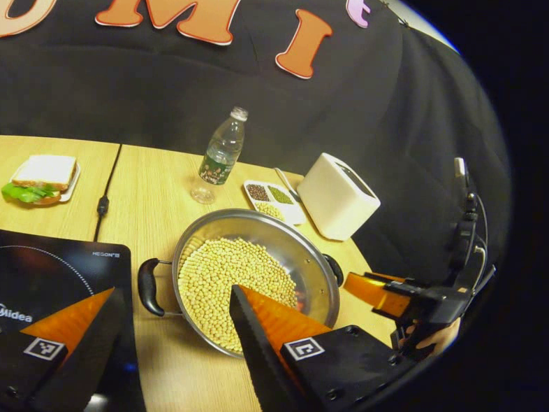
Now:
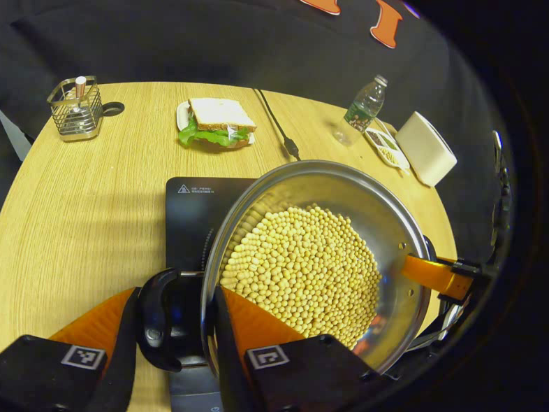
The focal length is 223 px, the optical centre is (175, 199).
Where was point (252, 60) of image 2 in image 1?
[119, 115]
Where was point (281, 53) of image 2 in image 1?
[148, 105]
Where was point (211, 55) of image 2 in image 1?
[82, 111]
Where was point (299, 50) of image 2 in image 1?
[167, 98]
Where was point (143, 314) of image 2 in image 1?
on the gripper
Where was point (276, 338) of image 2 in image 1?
on the gripper
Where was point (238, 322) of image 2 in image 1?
on the gripper
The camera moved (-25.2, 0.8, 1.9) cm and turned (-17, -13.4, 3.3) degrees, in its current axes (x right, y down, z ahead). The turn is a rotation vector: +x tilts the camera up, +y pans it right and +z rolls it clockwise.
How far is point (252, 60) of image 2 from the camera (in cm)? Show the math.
Match in image 1: (119, 115)
Lens distortion: too large to triangulate
Depth by eye ≈ 45.7 cm
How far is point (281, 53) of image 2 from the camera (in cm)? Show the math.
Match in image 1: (148, 105)
Lens distortion: too large to triangulate
Depth by eye ≈ 41.0 cm
